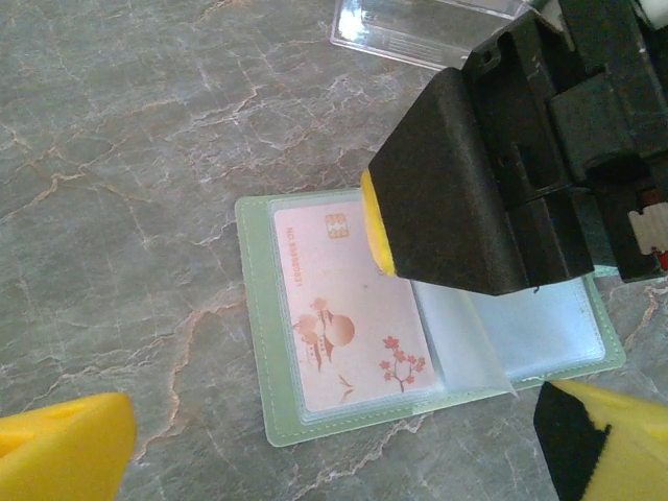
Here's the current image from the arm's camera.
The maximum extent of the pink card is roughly 8.6cm.
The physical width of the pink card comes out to 5.3cm.
